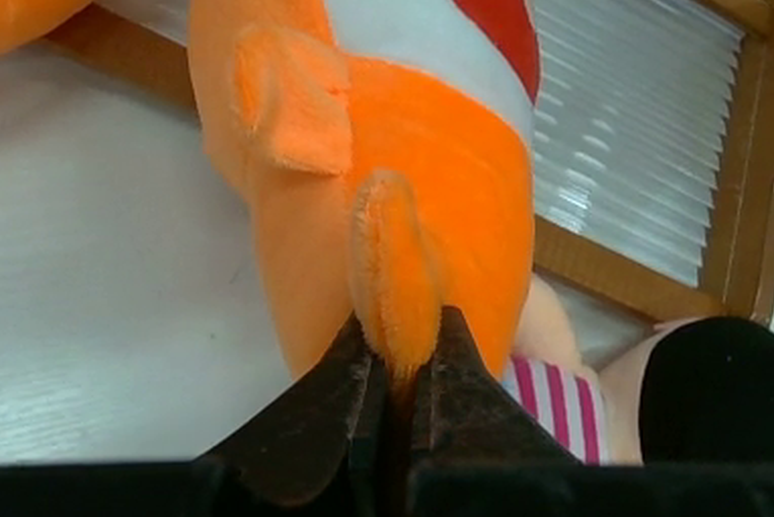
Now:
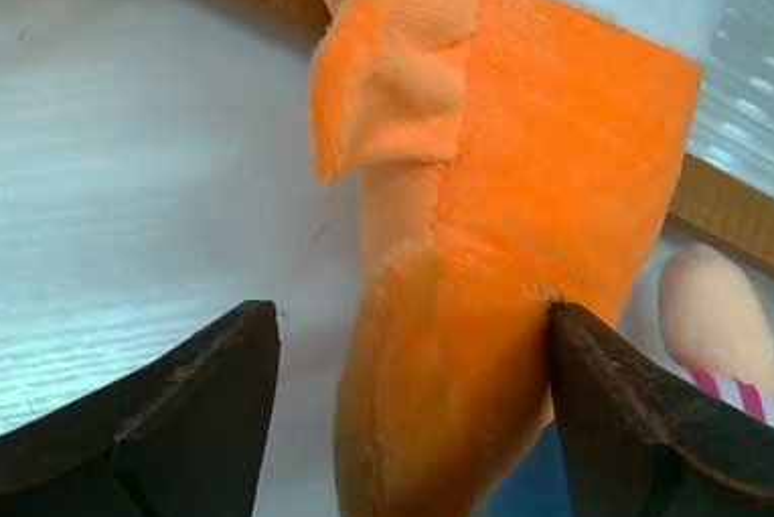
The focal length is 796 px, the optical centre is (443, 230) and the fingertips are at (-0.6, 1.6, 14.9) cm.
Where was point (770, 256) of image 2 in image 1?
[575, 276]
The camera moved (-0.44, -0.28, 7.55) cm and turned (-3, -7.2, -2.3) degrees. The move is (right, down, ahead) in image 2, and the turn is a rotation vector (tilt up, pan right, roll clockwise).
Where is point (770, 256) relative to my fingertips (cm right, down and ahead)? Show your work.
Match in image 1: (575, 276)
Lens distortion: small
With the camera's turn undone = (575, 276) rotated by (3, 7.2, 2.3) degrees = (679, 242)
Shift in x = 679 - 770 = -91 px
Pixels from centre = 679 - 443 = 236 px
Depth = (focal length × move right - pixels from centre × move ahead) / shift = (796 × (-0.44) - 236 × 7.55) / (-91) = (-350.24 - 1781.8) / (-91) = -2132.04 / (-91) = 23.4 cm
Right of the camera = (x - centre x) × depth / focal length = (770 - 443) × 23.4 / 796 = 9.6 cm
Down from the camera = (y - centre y) × depth / focal length = (256 - 230) × 23.4 / 796 = 0.8 cm
From the fingertips = (right, down, depth) - fingertips = (9.6, 0.8, 23.4) - (-0.6, 1.6, 14.9) = (10.2, -0.8, 8.5) cm
Is that point where the fingertips would close? no
